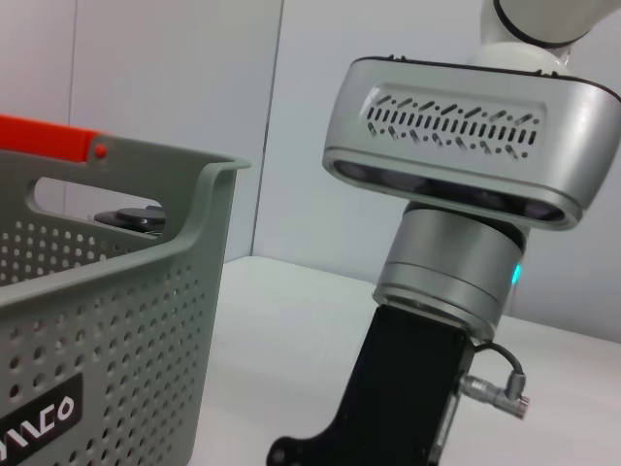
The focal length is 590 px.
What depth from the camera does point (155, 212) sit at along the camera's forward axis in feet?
1.745

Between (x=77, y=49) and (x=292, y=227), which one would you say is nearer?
(x=77, y=49)

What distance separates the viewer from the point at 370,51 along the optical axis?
0.823 meters

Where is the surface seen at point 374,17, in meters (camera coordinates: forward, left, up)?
(0.814, -0.095, 0.300)

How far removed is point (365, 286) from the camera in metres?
0.826

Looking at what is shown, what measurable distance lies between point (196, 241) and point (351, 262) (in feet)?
1.986

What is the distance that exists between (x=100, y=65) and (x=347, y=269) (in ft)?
1.512

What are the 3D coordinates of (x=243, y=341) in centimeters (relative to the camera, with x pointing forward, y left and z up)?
(57.4, 5.9, -10.1)

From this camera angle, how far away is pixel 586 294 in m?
0.785

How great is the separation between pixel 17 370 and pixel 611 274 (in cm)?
75.5

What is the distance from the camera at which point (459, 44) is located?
2.577 ft

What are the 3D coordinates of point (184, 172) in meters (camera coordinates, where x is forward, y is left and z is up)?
(0.376, 0.076, 0.041)

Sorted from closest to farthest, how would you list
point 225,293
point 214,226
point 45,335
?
point 45,335
point 214,226
point 225,293

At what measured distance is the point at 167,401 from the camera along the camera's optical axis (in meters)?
0.307

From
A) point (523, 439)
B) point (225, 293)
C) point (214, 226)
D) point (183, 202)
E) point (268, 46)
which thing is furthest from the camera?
point (268, 46)

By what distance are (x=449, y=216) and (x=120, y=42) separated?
0.434m

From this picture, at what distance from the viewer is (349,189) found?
0.860 m

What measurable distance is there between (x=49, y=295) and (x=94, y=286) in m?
0.029

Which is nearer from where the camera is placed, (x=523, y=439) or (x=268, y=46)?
(x=523, y=439)

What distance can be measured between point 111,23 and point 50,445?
0.446m

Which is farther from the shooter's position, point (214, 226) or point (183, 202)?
point (183, 202)

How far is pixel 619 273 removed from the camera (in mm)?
769

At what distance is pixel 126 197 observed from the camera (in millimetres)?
625
